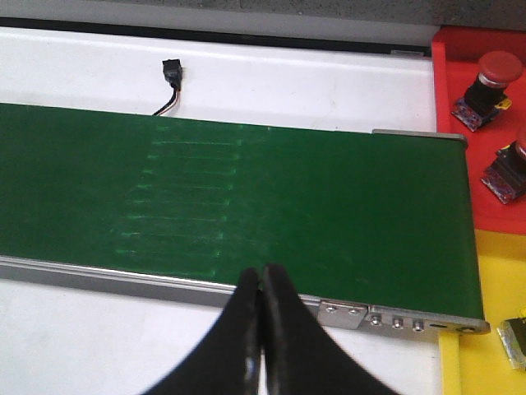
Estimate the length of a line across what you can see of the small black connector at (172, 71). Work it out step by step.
Actual size ~ 3.5 cm
Edge pixels: (172, 59), (172, 87)
Apparent size = 87 - 59 = 28 px
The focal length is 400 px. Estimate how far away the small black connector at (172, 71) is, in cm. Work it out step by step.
Depth = focal length * actual size / apparent size = 400 * 3.5 / 28 = 50.0 cm
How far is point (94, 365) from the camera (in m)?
0.336
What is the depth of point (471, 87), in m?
0.400
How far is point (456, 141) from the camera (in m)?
0.341
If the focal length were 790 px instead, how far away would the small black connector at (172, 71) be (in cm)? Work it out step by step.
Depth = focal length * actual size / apparent size = 790 * 3.5 / 28 = 98.8 cm
